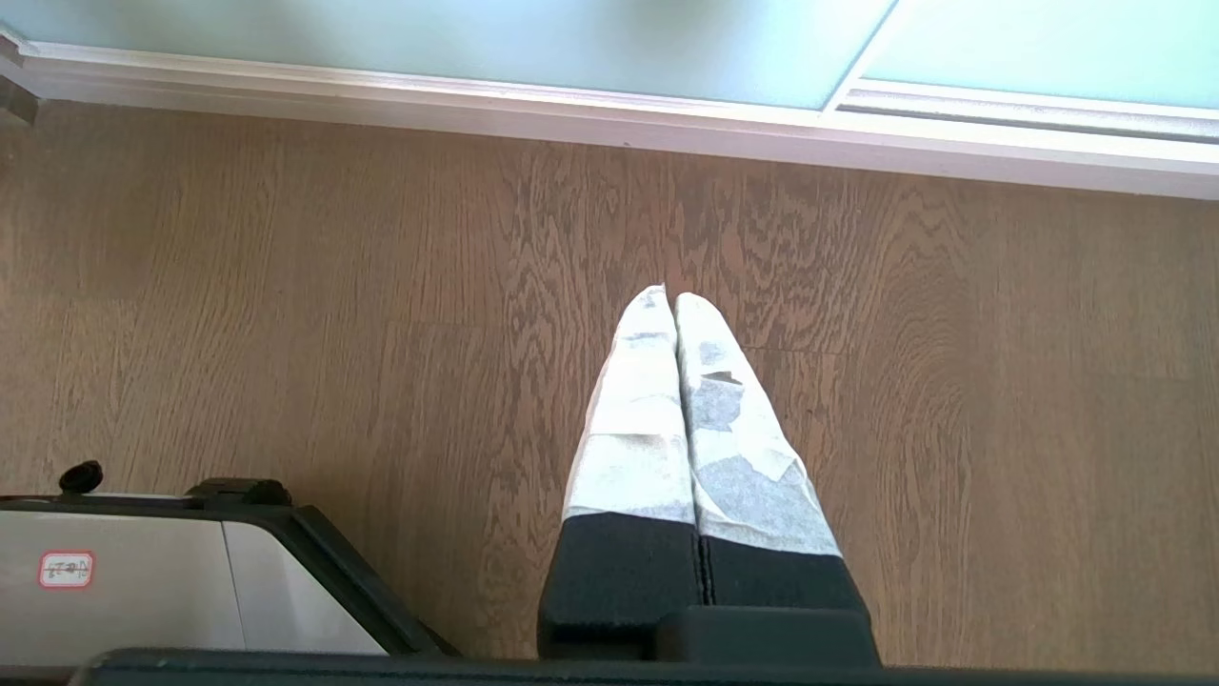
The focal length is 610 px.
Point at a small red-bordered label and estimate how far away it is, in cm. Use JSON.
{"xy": [65, 565], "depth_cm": 38.0}
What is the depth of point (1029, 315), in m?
0.706
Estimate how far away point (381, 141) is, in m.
0.701
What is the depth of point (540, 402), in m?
0.665
